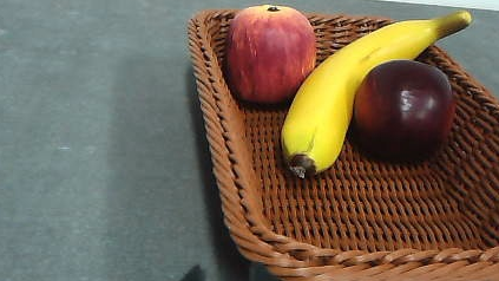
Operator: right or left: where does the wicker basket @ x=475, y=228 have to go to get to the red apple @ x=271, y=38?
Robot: left
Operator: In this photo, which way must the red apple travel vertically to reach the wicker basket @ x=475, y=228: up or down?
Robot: down
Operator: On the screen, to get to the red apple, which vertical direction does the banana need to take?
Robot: up
